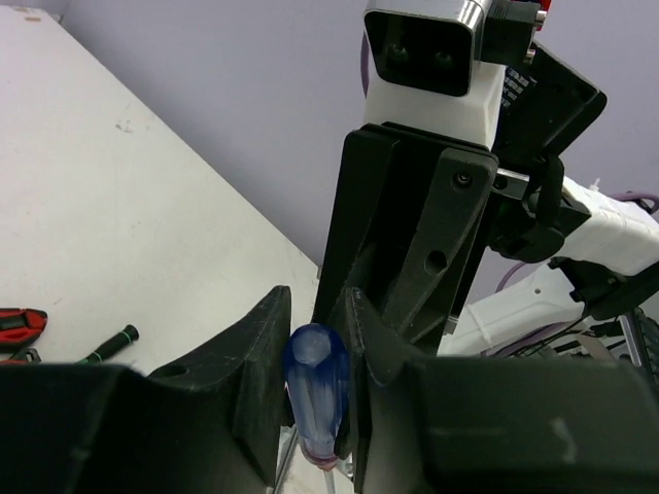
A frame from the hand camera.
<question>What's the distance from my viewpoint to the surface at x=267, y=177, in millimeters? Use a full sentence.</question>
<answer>The z-distance from the camera to the surface at x=267, y=177 is 771 mm.</answer>
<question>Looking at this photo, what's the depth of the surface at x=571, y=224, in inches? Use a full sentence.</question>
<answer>The camera sees the surface at x=571, y=224 at a depth of 11.4 in.</answer>
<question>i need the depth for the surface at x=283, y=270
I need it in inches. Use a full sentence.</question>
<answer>Relative to the camera, the surface at x=283, y=270 sits at a depth of 27.6 in.</answer>
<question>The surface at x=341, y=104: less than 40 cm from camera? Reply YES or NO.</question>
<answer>NO.</answer>
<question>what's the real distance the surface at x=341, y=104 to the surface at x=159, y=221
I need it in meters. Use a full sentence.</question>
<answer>From the surface at x=341, y=104 to the surface at x=159, y=221 it is 0.357 m.</answer>
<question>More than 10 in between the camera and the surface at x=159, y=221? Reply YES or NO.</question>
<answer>YES.</answer>
